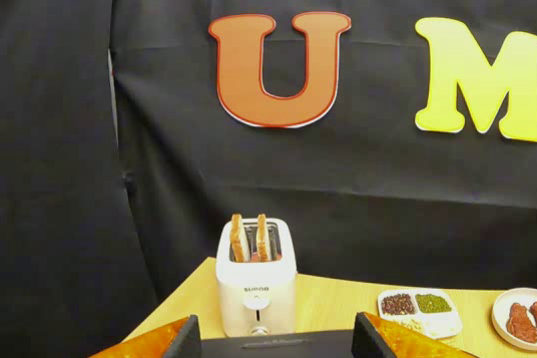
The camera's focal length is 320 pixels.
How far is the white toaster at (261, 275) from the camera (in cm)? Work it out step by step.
Real size: about 11.4 cm
Opposite edges: (216, 275), (296, 275)
Size in the image = 296 - 216 = 80 px
Depth = focal length * real size / size in the image = 320 * 11.4 / 80 = 45.6 cm
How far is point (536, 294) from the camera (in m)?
0.491
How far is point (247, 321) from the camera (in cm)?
44.7
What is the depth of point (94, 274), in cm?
71.0
